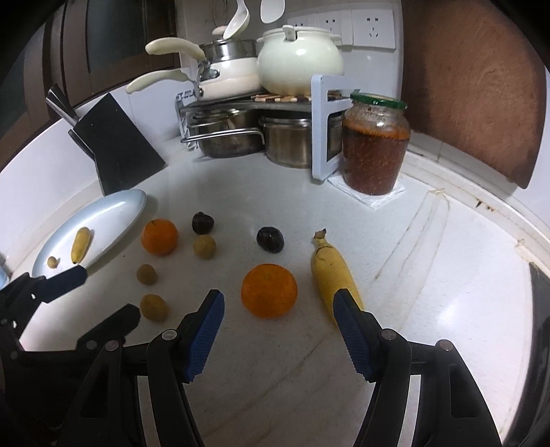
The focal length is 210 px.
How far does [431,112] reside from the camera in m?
0.234

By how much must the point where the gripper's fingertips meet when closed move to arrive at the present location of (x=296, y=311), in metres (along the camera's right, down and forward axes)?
(0.015, 0.029, 0.048)

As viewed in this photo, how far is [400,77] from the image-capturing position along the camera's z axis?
253 millimetres

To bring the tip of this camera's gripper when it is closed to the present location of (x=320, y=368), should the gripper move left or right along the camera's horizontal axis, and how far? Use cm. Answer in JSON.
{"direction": "right", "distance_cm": 3.1}

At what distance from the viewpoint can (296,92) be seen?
0.290m

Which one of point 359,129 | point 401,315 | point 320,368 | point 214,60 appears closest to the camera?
point 320,368

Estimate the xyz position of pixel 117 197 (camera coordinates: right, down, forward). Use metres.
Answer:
(-0.321, -0.077, 0.331)

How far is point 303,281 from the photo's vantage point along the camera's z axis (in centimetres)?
20.0

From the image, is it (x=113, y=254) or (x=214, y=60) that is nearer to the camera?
(x=113, y=254)

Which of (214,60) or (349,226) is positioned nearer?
(349,226)

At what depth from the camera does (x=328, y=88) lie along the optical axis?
0.729ft

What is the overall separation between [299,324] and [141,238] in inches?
8.05

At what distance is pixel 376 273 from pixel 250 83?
41.1 centimetres

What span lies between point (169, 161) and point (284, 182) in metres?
0.344

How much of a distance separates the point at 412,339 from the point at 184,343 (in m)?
0.176

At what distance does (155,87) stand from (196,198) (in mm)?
386

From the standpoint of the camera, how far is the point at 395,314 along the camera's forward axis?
0.162m

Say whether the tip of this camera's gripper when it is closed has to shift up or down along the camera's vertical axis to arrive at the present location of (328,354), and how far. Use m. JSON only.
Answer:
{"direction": "down", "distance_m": 0.056}

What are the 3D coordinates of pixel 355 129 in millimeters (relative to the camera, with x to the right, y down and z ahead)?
(102, -141, 242)

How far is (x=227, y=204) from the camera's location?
0.305 m

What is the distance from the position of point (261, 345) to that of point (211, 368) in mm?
46

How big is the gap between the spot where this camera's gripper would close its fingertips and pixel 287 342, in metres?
0.057

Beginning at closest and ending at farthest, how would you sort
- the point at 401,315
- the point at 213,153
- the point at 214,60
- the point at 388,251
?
the point at 401,315, the point at 388,251, the point at 214,60, the point at 213,153

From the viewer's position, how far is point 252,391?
127mm

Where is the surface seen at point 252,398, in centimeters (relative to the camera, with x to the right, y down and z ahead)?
(-1.9, 11.9, 12.3)

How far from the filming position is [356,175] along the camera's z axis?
0.944 feet

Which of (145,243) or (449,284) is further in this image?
(145,243)
